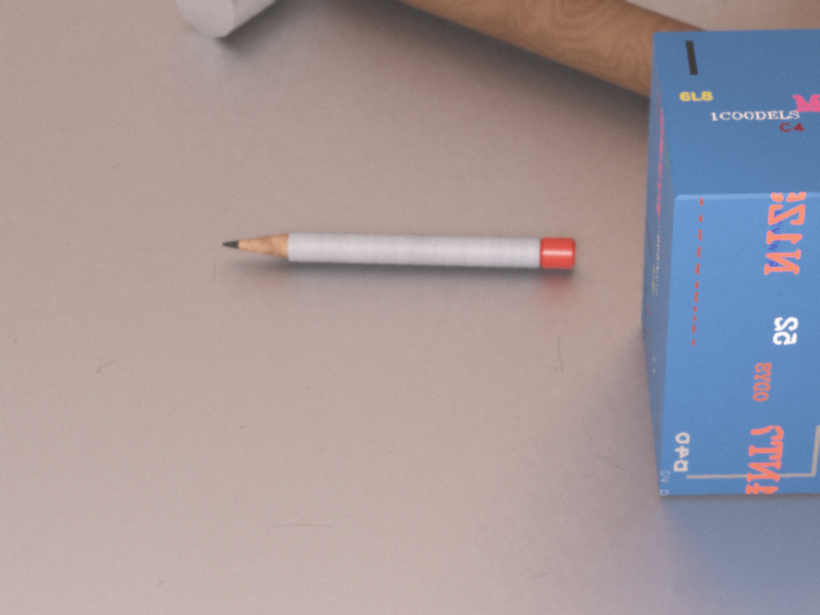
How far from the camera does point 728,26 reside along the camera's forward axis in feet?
2.513

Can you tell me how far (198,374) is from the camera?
2.106ft

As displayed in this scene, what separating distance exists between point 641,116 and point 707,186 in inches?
7.40

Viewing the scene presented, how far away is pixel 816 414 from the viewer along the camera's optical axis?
0.582 metres

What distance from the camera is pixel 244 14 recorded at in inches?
30.02

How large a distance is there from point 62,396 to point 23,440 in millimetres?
19

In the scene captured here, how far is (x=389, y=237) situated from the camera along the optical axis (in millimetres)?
672

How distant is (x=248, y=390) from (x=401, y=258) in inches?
2.54

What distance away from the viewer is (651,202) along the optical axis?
24.01 inches

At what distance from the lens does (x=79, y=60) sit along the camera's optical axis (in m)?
0.762

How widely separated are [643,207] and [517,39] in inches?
3.30

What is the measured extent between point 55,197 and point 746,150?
0.237 metres

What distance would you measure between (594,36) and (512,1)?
3.1 centimetres

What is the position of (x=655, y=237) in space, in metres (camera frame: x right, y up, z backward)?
(0.061, 0.018, -0.598)

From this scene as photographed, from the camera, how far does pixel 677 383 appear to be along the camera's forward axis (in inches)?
22.68

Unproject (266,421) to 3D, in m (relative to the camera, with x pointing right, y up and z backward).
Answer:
(-0.038, -0.030, -0.627)

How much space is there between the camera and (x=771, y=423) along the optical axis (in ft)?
1.916

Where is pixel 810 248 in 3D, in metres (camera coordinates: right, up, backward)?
(0.092, 0.013, -0.550)

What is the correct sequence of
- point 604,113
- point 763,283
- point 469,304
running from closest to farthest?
point 763,283, point 469,304, point 604,113

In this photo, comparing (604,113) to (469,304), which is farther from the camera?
(604,113)

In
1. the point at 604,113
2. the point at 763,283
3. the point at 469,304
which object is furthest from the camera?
the point at 604,113

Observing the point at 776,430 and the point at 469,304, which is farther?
the point at 469,304

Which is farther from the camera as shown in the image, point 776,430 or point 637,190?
point 637,190
